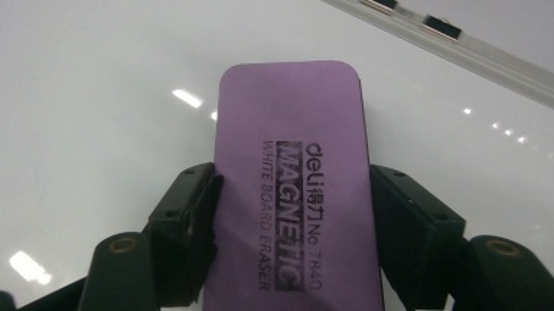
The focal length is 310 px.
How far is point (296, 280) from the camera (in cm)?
8.0
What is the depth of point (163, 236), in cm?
6.8
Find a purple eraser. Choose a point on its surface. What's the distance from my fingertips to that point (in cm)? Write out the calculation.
Where the fingertips would meet: pixel (284, 190), depth ≈ 11.2 cm
Purple eraser: pixel (295, 293), depth ≈ 7.9 cm
Ahead = object depth − fingertip depth = 7.9 − 11.2 = -3.3 cm
Right of the fingertips ≈ 0.0 cm
Down from the fingertips ≈ 2.4 cm
Distance = √(ahead² + right² + down²) = √((-3.3)² + 0.0² + 2.4²) = 4.1 cm
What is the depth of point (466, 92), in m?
0.143
